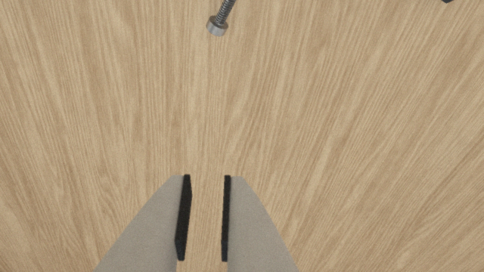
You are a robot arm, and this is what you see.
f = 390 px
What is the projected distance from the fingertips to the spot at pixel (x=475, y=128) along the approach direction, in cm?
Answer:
10.9 centimetres
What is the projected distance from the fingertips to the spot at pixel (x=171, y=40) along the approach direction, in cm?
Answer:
11.6 centimetres
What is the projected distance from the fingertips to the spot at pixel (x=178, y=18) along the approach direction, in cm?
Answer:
11.5 centimetres
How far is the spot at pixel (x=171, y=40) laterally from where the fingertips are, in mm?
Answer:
left 30 millimetres
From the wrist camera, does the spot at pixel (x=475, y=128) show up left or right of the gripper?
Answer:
right
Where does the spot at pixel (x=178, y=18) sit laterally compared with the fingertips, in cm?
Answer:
left 2.4 centimetres
